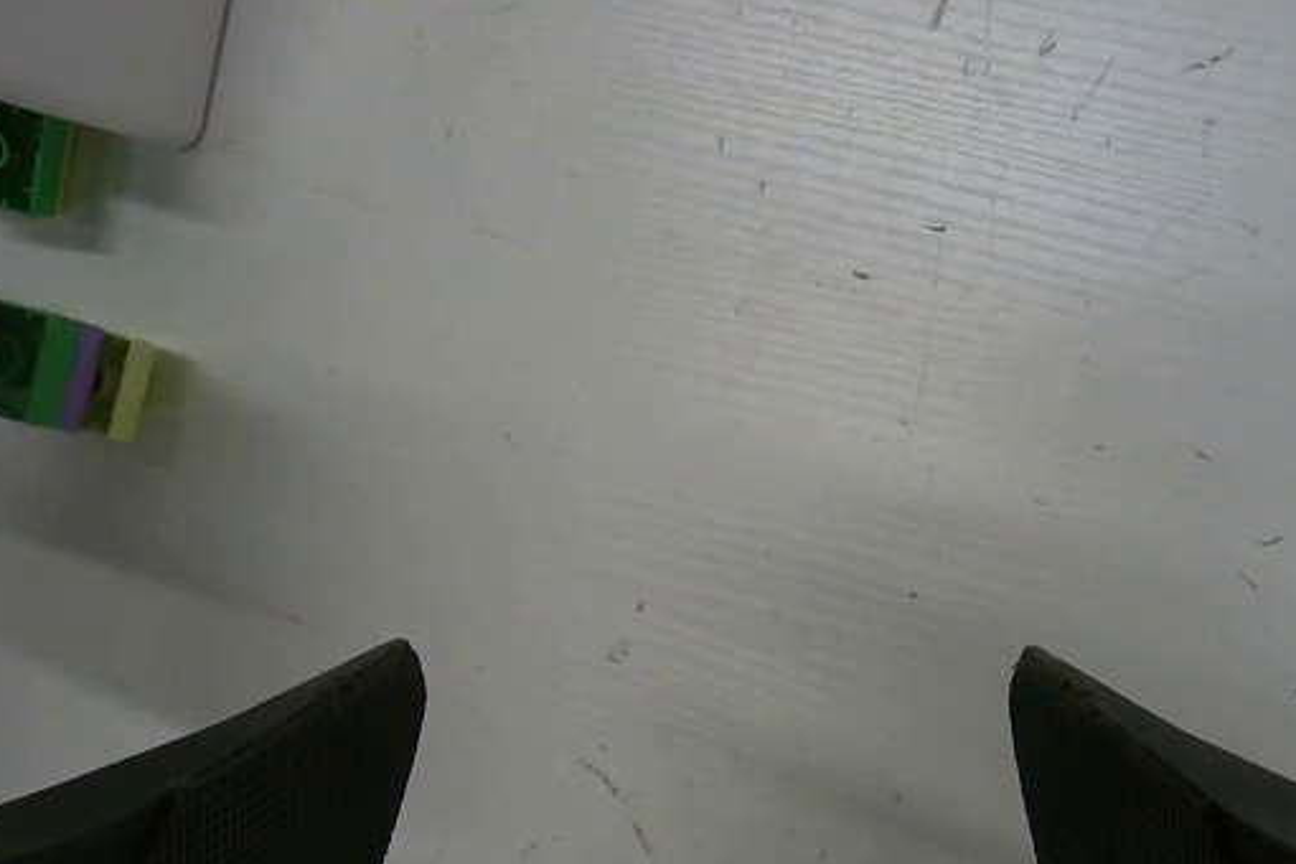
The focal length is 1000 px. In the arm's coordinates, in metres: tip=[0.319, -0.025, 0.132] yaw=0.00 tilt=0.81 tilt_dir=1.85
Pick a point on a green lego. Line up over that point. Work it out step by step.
Green lego: at (6, 156)
Spot straight below the gripper: (859, 570)
Gap right in the image ~ -0.254 m
Gap up in the image ~ 0.117 m
Image right, in the arm's axes = (cos(yaw), sin(yaw)) = (cos(0.00), sin(0.00)) = (1.000, 0.000)
Image up, in the arm's axes = (-sin(yaw), cos(yaw)) = (0.000, 1.000)
Move = gap right * image right + gap up * image up = -0.254 * (1.000, 0.000) + 0.117 * (0.000, 1.000) = (-0.254, 0.117) m
Goal = tip + move = (0.319, -0.025) + (-0.254, 0.117) = (0.065, 0.092) m
Distance to move = sqrt((-0.254)**2 + 0.117**2) = 0.280 m
Already lined up (within 0.02 m)? 0.280 >= 0.02, so no
